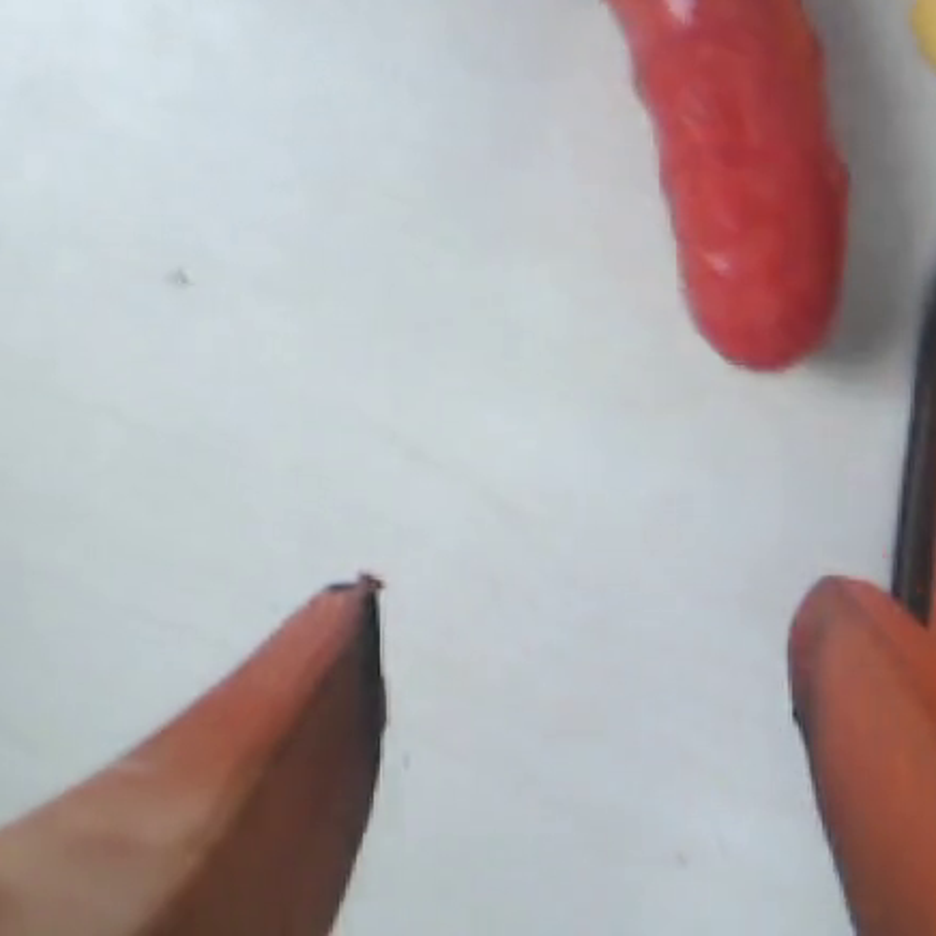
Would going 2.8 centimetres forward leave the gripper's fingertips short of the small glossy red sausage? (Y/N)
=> Y
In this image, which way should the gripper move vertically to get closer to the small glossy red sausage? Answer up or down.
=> up
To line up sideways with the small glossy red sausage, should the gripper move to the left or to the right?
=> right
